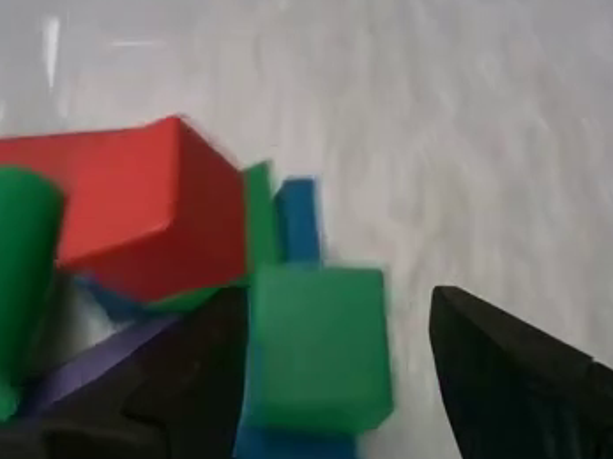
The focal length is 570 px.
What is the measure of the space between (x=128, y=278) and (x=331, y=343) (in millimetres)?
47

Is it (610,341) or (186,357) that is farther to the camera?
(610,341)

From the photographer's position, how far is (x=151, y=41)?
0.216 metres

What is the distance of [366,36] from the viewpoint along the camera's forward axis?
0.738ft

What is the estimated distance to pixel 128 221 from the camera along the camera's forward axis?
11.7cm

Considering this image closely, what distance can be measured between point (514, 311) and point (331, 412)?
0.269ft

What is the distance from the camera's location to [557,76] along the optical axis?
0.728 ft

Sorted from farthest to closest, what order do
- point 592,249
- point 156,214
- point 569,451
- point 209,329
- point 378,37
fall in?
1. point 378,37
2. point 592,249
3. point 156,214
4. point 209,329
5. point 569,451

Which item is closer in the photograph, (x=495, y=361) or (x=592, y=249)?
(x=495, y=361)

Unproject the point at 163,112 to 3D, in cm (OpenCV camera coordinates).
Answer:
(-5.1, -4.2, 20.0)

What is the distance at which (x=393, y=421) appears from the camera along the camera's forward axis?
15.5 cm

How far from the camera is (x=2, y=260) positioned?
131 mm

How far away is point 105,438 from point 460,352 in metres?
0.059

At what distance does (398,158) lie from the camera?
0.198m

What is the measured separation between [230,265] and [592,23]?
196 mm

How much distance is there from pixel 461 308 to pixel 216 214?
57mm

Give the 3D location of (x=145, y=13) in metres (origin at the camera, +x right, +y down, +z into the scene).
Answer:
(-0.065, -0.087, 0.223)

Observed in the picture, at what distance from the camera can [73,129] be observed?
19.3cm

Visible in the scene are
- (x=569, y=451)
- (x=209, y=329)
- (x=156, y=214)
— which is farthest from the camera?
(x=156, y=214)

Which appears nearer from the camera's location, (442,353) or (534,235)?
(442,353)

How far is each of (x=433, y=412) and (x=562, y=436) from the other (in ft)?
0.319

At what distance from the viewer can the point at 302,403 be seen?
11.3 centimetres

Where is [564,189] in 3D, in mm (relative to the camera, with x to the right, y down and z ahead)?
(86, -13, 197)
